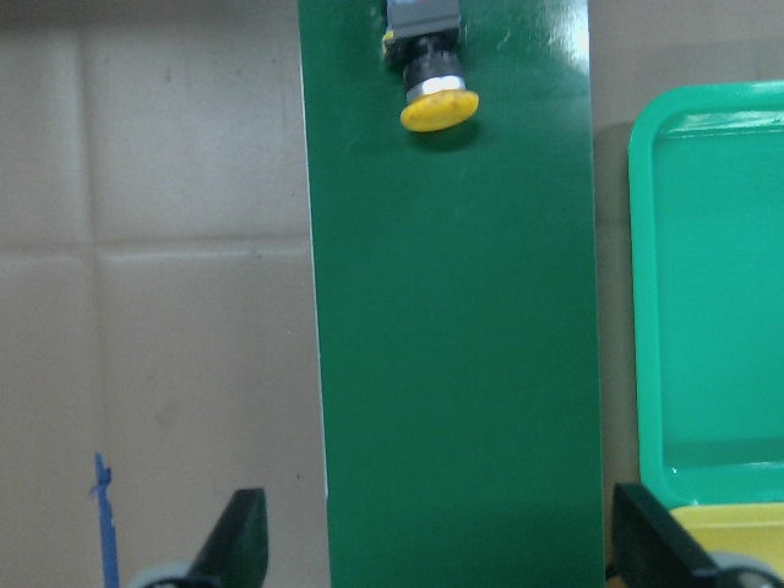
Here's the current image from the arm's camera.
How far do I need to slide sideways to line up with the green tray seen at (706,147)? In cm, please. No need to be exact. 18 right
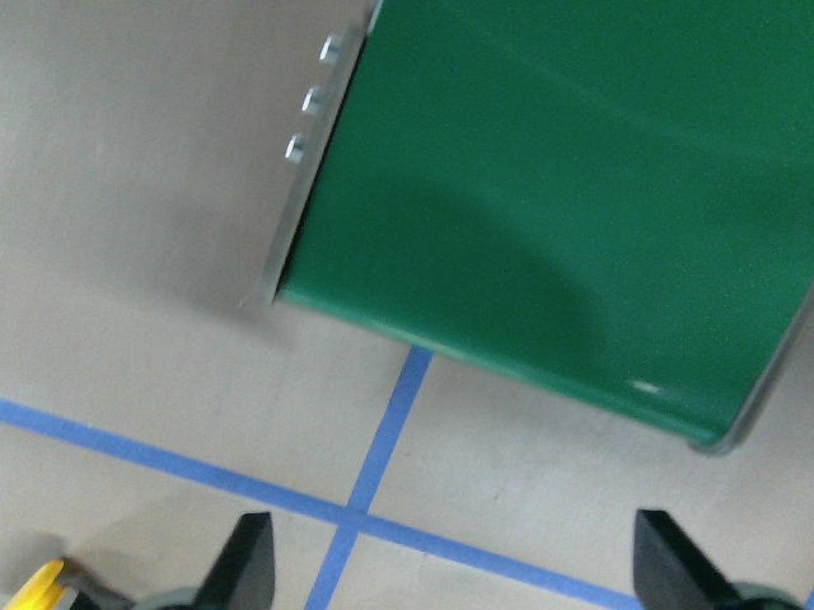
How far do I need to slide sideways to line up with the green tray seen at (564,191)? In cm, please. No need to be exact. 3 right
